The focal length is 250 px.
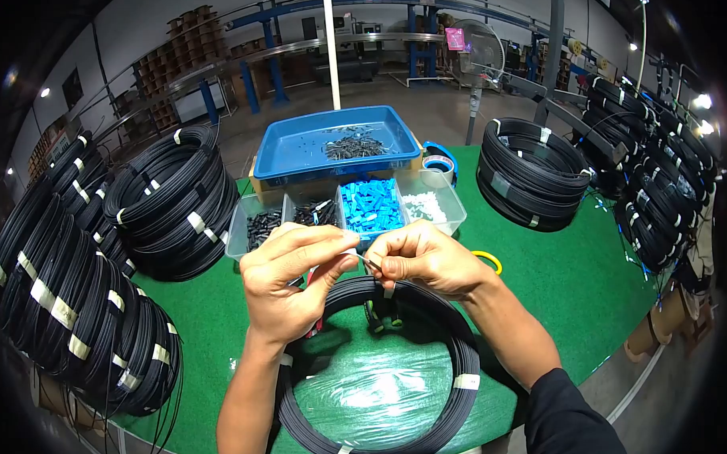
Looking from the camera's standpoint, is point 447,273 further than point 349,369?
No

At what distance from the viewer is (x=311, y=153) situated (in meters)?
0.56

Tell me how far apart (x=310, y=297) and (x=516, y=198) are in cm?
48.2

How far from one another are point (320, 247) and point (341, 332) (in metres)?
0.25

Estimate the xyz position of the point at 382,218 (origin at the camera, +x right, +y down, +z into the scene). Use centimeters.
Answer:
(3.6, -1.6, 46.9)

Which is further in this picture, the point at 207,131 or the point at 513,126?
the point at 513,126

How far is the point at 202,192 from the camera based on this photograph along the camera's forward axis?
0.40m

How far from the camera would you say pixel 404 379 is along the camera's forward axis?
1.019 feet

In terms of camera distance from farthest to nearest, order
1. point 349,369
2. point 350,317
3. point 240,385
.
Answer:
point 350,317
point 349,369
point 240,385

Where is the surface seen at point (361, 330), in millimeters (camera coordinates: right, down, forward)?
(-3, 169, 374)

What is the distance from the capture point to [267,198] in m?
0.61

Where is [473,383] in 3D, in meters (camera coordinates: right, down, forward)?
(0.149, 0.208, 0.255)

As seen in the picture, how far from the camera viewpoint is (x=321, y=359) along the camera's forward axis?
342 mm

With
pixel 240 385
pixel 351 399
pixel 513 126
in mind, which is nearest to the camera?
pixel 240 385

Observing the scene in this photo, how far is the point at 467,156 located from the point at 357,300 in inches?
22.22

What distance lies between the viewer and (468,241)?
1.588 feet

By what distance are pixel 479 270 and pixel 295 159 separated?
18.60 inches

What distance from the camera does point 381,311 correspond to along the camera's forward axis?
395 mm

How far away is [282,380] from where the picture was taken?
0.28 m

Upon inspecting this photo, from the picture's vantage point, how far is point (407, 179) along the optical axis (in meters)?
0.59

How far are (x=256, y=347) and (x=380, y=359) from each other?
0.21m

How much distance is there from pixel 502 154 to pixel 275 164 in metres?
0.51

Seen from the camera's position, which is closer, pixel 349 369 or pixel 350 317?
pixel 349 369
